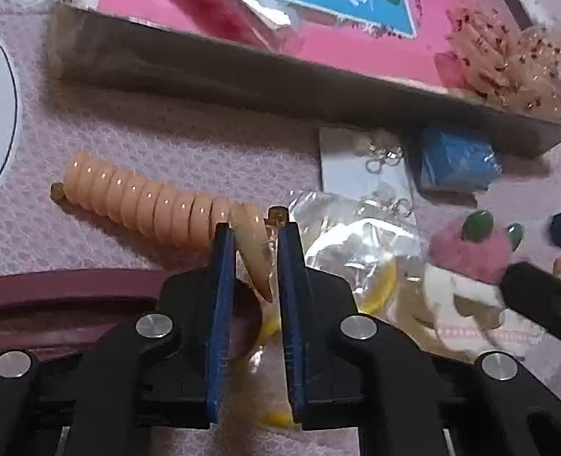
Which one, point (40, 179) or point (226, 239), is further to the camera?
point (40, 179)

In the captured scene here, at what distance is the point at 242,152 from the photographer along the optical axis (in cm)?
17.8

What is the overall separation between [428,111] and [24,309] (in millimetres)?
181

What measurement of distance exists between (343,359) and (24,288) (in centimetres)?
8.5

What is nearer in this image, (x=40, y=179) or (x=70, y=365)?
(x=70, y=365)

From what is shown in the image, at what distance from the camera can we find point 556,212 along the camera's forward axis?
0.261 m

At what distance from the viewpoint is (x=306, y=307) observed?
0.293 feet

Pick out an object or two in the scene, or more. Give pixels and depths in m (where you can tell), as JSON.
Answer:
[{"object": "orange spiral hair tie", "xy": [144, 206]}, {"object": "maroon hair clip", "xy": [33, 310], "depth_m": 0.111}]

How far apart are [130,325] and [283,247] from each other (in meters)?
0.042

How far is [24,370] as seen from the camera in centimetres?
6.6

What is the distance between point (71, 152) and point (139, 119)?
3.0 cm

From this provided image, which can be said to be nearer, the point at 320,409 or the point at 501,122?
the point at 320,409

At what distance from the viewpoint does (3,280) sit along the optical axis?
0.109 m

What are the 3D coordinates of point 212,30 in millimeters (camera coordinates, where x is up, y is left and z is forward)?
(89, 31, 192)

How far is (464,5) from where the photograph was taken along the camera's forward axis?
27.5 centimetres

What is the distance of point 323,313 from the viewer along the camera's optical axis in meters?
0.088

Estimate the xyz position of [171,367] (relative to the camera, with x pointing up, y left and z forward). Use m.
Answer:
(-0.025, 0.018, 0.075)

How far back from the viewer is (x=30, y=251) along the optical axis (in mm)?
126
